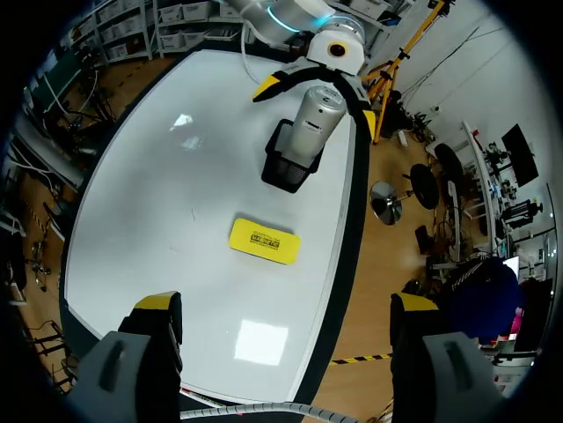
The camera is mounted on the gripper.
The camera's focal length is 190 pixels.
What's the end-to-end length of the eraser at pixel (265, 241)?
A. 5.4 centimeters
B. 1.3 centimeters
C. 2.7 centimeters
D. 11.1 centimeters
D.
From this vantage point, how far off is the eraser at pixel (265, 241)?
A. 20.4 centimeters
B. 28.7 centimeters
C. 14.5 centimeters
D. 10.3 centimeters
B.
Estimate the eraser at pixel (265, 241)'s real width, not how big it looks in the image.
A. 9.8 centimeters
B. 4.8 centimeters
B.
